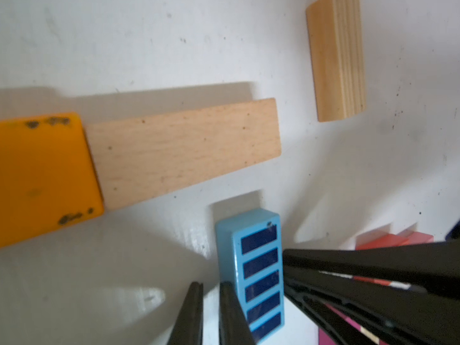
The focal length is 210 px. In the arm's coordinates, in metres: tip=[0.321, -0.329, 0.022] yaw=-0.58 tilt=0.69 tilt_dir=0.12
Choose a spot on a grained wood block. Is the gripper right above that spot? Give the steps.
Grained wood block: at (336, 55)
Spot straight below the gripper: (208, 288)
Gap right in the image: about 0.065 m
Gap up in the image: about 0.107 m
Image right, in the arm's axes = (cos(yaw), sin(yaw)) = (cos(-0.58), sin(-0.58)) = (0.836, -0.548)
Image up, in the arm's axes = (-sin(yaw), cos(yaw)) = (0.548, 0.836)
Move = gap right * image right + gap up * image up = 0.065 * (0.836, -0.548) + 0.107 * (0.548, 0.836) = (0.113, 0.054) m
Goal = tip + move = (0.321, -0.329) + (0.113, 0.054) = (0.434, -0.275) m
Length of the move = sqrt(0.113^2 + 0.054^2) = 0.125 m
Lined up (within 0.02 m)? 0.125 >= 0.02, so no
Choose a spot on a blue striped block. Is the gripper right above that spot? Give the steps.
Blue striped block: at (258, 272)
Spot straight below the gripper: (208, 288)
Gap right in the image: about 0.016 m
Gap up in the image: about 0.010 m
Image right, in the arm's axes = (cos(yaw), sin(yaw)) = (cos(-0.58), sin(-0.58)) = (0.836, -0.548)
Image up, in the arm's axes = (-sin(yaw), cos(yaw)) = (0.548, 0.836)
Move = gap right * image right + gap up * image up = 0.016 * (0.836, -0.548) + 0.010 * (0.548, 0.836) = (0.019, 0.000) m
Goal = tip + move = (0.321, -0.329) + (0.019, 0.000) = (0.340, -0.329) m
Length of the move = sqrt(0.019^2 + 0.000^2) = 0.019 m
Lined up (within 0.02 m)? 0.019 < 0.02, so yes
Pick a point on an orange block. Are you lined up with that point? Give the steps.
Orange block: at (1, 187)
Spot straight below the gripper: (208, 288)
Gap right in the image: about -0.066 m
Gap up in the image: about 0.050 m
Image right, in the arm's axes = (cos(yaw), sin(yaw)) = (cos(-0.58), sin(-0.58)) = (0.836, -0.548)
Image up, in the arm's axes = (-sin(yaw), cos(yaw)) = (0.548, 0.836)
Move = gap right * image right + gap up * image up = -0.066 * (0.836, -0.548) + 0.050 * (0.548, 0.836) = (-0.028, 0.078) m
Goal = tip + move = (0.321, -0.329) + (-0.028, 0.078) = (0.293, -0.251) m
Length of the move = sqrt((-0.028)^2 + 0.078^2) = 0.083 m
Lined up (within 0.02 m)? 0.083 >= 0.02, so no
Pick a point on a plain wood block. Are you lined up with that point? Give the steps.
Plain wood block: at (185, 151)
Spot straight below the gripper: (208, 288)
Gap right in the image: about -0.017 m
Gap up in the image: about 0.059 m
Image right, in the arm's axes = (cos(yaw), sin(yaw)) = (cos(-0.58), sin(-0.58)) = (0.836, -0.548)
Image up, in the arm's axes = (-sin(yaw), cos(yaw)) = (0.548, 0.836)
Move = gap right * image right + gap up * image up = -0.017 * (0.836, -0.548) + 0.059 * (0.548, 0.836) = (0.018, 0.059) m
Goal = tip + move = (0.321, -0.329) + (0.018, 0.059) = (0.339, -0.270) m
Length of the move = sqrt(0.018^2 + 0.059^2) = 0.062 m
Lined up (within 0.02 m)? 0.062 >= 0.02, so no
